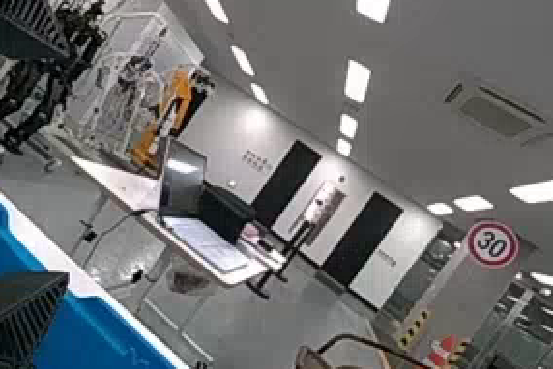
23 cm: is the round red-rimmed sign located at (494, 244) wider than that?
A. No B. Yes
B. Yes
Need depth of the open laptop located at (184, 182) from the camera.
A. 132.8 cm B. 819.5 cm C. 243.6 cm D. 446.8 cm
A. 132.8 cm
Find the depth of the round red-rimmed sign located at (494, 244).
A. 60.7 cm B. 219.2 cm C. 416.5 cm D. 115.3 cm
C. 416.5 cm
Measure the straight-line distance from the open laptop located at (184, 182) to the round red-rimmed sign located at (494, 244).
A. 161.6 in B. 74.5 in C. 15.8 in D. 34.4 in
A. 161.6 in
